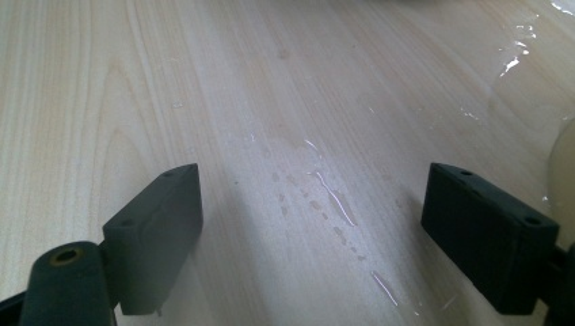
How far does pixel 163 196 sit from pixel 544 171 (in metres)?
0.135

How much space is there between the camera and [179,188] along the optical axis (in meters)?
0.072

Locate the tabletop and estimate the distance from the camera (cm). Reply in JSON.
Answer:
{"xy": [204, 82], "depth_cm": 13.6}

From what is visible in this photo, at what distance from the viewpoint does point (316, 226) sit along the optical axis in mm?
102

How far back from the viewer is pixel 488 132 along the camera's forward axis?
12.1 centimetres

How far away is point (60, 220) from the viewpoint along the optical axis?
103mm

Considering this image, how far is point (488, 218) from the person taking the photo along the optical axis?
0.069 metres

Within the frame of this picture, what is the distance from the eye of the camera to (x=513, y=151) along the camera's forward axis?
0.117m

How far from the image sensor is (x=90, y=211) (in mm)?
105

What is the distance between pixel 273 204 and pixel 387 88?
0.075 metres

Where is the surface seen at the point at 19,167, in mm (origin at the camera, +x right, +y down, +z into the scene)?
(-104, 2, 114)

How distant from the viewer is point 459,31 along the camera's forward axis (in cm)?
15.3

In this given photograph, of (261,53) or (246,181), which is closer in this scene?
(246,181)

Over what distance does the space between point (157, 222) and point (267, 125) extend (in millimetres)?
71

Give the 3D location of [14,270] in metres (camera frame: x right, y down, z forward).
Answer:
(-0.088, 0.035, 0.095)

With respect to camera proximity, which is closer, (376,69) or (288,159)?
(288,159)

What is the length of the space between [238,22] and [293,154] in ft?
0.289

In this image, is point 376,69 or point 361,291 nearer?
point 361,291
